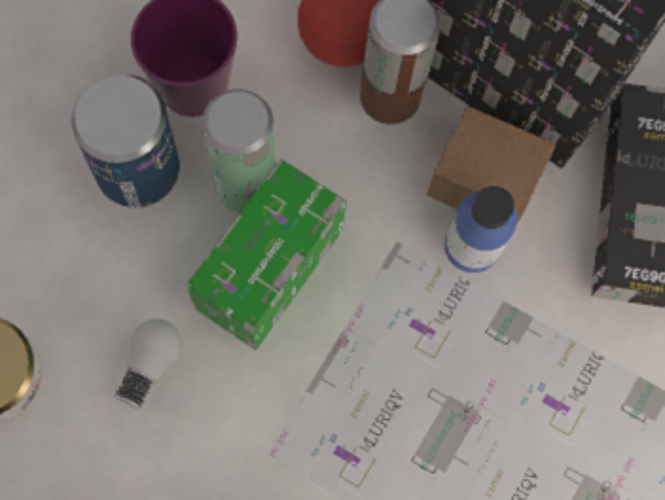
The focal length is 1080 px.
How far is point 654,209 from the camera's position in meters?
0.895

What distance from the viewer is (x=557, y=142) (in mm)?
910

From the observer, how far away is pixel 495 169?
34.79 inches

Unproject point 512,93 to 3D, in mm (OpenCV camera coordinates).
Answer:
(144, -125, 893)

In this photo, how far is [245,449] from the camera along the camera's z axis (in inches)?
33.83

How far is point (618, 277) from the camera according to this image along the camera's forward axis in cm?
87.6

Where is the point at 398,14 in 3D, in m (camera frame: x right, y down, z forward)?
(0.049, -0.177, 0.831)

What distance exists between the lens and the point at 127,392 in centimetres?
84.2

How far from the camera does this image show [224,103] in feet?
2.640

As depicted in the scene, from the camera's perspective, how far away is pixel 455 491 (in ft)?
2.807

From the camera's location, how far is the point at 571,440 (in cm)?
87.2

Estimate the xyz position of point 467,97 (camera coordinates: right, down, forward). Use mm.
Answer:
(114, -130, 947)
